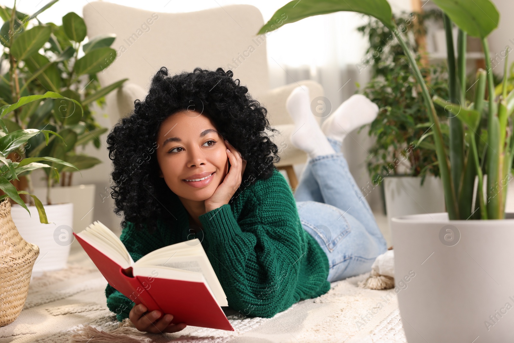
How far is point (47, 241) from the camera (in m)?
1.335
